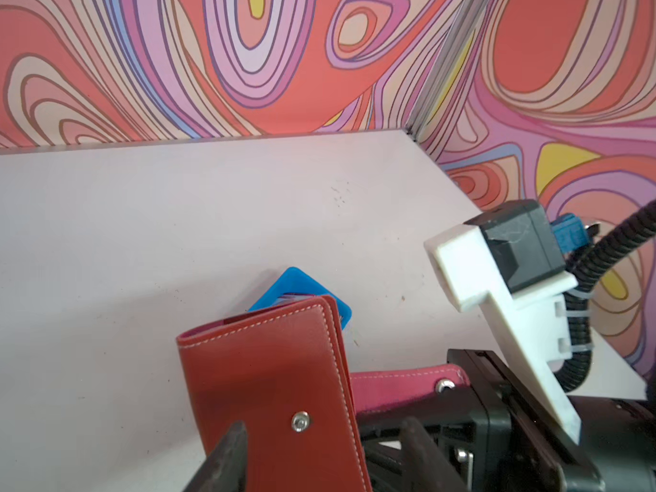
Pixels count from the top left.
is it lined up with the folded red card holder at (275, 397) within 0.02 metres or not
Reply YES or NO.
NO
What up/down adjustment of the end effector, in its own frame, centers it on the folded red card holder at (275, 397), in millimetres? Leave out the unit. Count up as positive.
-26
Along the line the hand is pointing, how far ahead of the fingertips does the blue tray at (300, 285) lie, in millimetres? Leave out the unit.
281
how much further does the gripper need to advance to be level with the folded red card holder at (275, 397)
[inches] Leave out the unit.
1.5
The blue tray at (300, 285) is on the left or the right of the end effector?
left
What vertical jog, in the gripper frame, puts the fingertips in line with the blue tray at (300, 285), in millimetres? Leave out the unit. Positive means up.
-120
